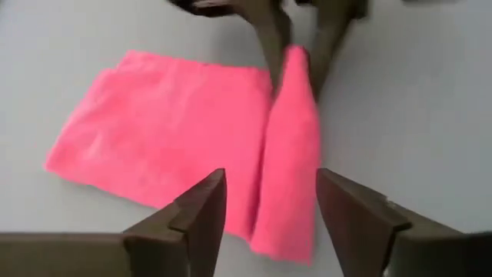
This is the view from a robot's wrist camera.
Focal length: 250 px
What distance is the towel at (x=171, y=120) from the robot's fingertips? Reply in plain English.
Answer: Distance from the claw tips to the towel at (x=171, y=120) is estimated at 11.9 cm.
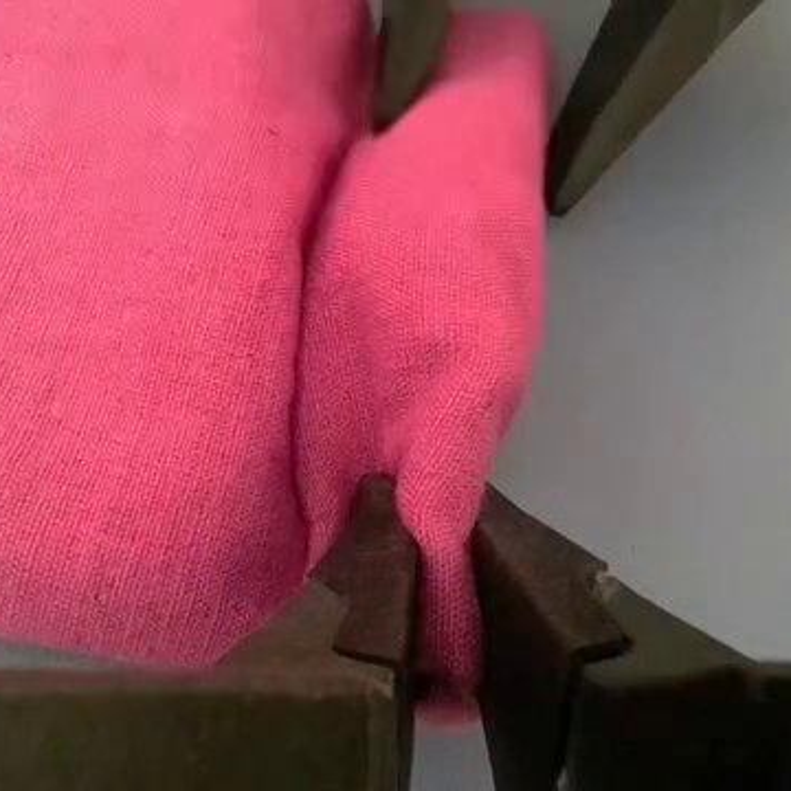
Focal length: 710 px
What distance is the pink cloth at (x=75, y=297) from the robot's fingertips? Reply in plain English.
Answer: Distance from the claw tips to the pink cloth at (x=75, y=297) is estimated at 7.4 cm.
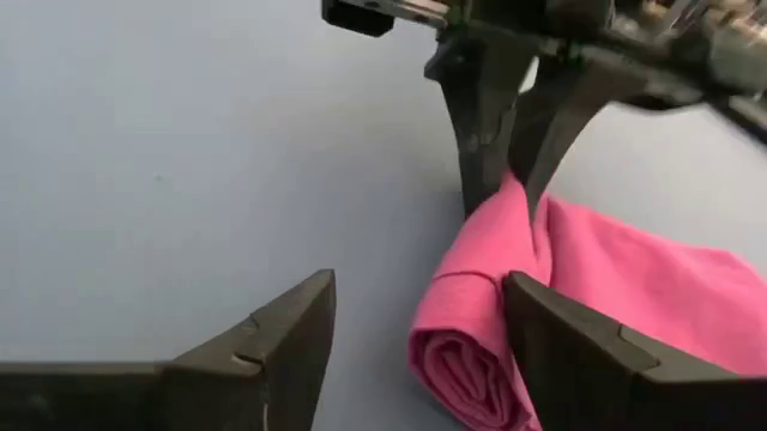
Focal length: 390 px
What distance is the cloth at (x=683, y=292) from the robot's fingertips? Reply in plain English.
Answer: Distance from the claw tips to the cloth at (x=683, y=292) is estimated at 16.3 cm.
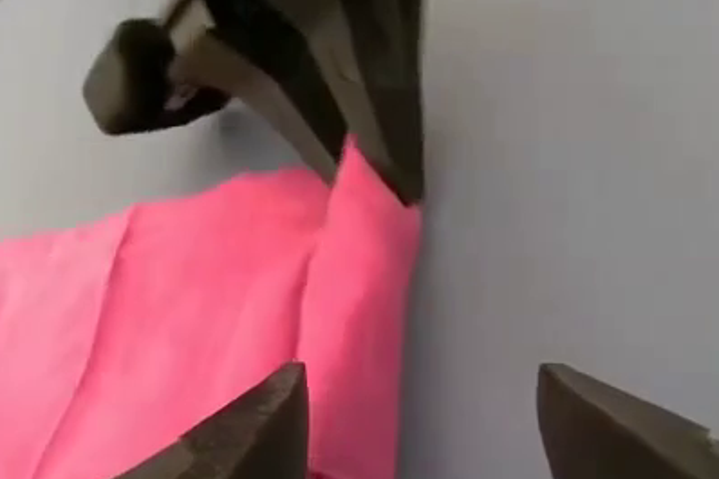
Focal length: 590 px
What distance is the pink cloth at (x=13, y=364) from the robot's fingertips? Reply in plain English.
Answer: Distance from the claw tips to the pink cloth at (x=13, y=364) is estimated at 20.1 cm.
